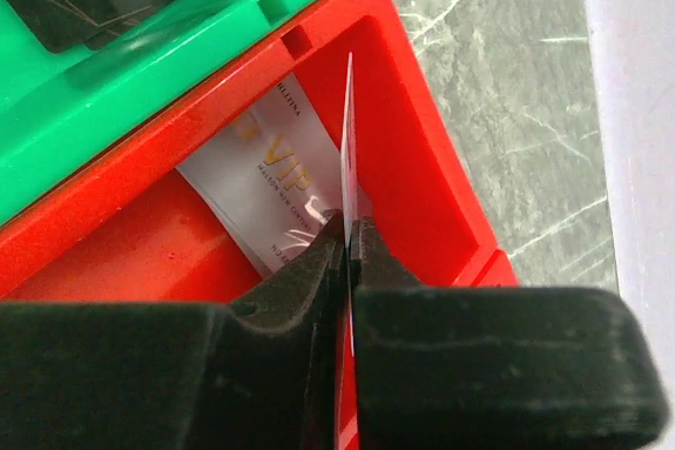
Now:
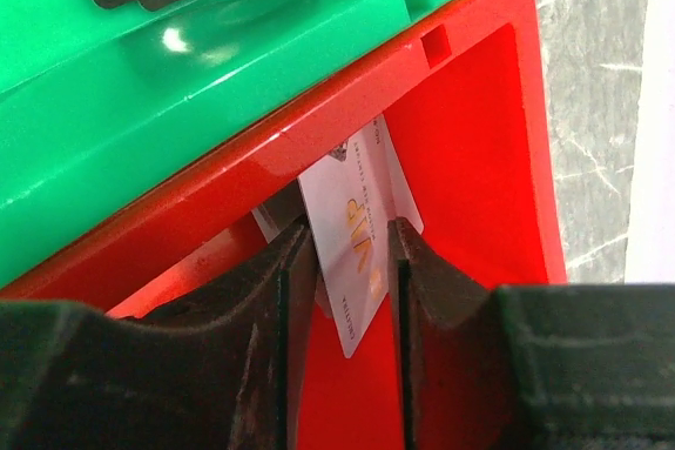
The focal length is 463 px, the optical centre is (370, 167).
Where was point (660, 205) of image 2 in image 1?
[633, 164]
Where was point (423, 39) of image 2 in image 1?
[282, 38]
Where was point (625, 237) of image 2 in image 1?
[604, 201]
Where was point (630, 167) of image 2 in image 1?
[595, 132]
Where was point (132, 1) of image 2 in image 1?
[77, 44]
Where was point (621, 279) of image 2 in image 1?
[609, 241]
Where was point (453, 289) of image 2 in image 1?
on the gripper
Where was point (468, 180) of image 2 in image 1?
[389, 154]
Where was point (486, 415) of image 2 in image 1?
on the gripper
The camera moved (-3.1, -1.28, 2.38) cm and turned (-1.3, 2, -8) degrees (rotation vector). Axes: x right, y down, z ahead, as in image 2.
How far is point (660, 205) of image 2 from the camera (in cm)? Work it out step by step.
Same point in image 1: (633, 164)
Lens distortion: small
Without the rotation = (633, 164) rotated by (1.3, -2, 8) degrees = (611, 189)
Parallax in x = 611 − 660 = -49 px
Pixels from centre = 611 − 370 = 241 px
Depth = (focal length × move right − pixels from centre × move ahead) ÷ parallax = (463 × (-3.1) − 241 × 2.38) ÷ (-49) = (-1435.3 − 573.58) ÷ (-49) = -2008.88 ÷ (-49) = 41.0 cm
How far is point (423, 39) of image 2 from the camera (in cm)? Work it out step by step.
Same point in image 1: (282, 38)
Lens distortion: small
Without the rotation = (282, 38) rotated by (1.3, -2, 8) degrees = (284, 13)
Parallax in x = 284 − 423 = -139 px
Pixels from centre = 284 − 370 = -86 px
Depth = (focal length × move right − pixels from centre × move ahead) ÷ parallax = (463 × (-3.1) − (-86) × 2.38) ÷ (-139) = (-1435.3 − (-204.68)) ÷ (-139) = -1230.62 ÷ (-139) = 8.9 cm
